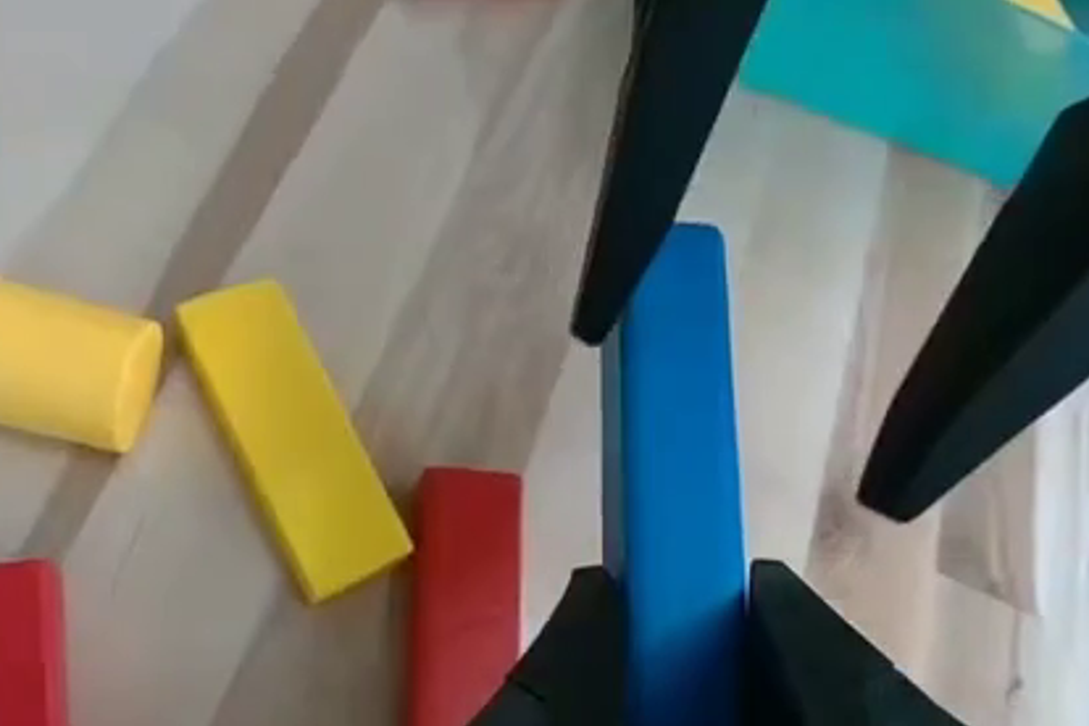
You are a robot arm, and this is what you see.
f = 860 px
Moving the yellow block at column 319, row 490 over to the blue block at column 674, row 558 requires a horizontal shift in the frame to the right.
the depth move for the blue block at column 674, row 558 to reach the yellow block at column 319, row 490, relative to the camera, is farther
